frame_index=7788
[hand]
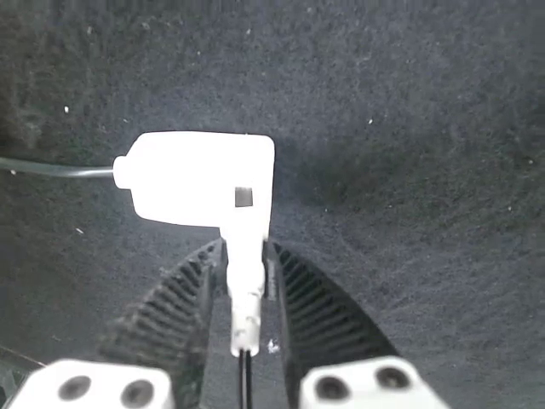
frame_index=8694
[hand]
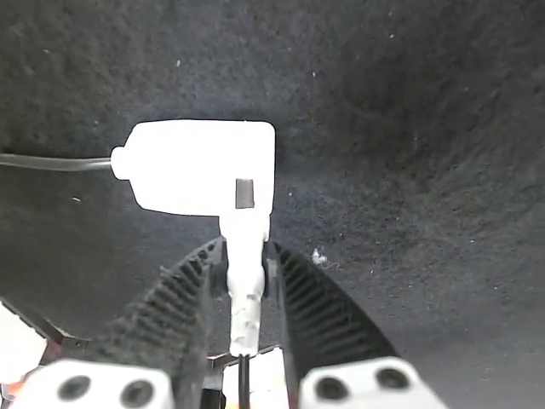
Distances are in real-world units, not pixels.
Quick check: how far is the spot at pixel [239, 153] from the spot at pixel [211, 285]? roughly 4.2 centimeters
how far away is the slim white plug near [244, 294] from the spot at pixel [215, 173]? roughly 4.0 centimeters
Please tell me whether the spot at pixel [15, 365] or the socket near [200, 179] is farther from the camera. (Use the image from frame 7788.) the spot at pixel [15, 365]
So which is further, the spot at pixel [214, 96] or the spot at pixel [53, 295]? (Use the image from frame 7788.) the spot at pixel [53, 295]
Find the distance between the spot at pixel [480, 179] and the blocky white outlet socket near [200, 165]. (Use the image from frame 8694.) roughly 10.6 centimeters
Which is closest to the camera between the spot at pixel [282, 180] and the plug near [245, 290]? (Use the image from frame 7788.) the plug near [245, 290]
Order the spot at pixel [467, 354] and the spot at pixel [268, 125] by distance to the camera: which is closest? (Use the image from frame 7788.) the spot at pixel [268, 125]
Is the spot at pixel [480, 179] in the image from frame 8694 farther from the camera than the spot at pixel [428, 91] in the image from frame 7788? yes
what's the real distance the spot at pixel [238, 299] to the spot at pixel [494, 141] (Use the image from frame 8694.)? roughly 10.4 centimeters
